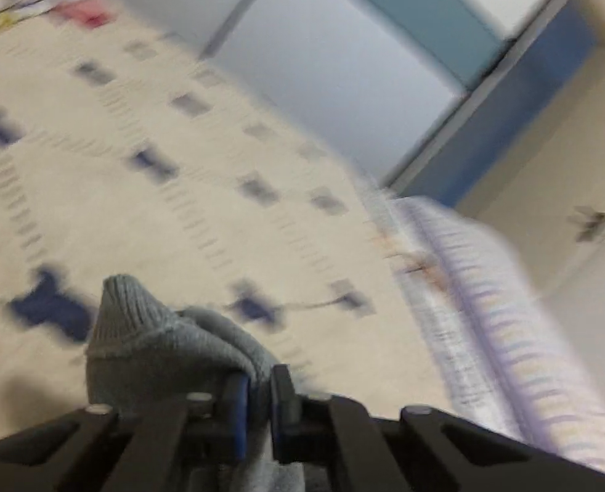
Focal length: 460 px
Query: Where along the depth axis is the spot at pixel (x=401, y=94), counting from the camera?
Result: 1.68 m
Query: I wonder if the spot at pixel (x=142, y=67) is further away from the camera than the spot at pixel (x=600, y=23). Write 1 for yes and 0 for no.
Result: 0
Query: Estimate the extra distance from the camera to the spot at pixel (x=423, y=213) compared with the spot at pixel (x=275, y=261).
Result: 0.82 m
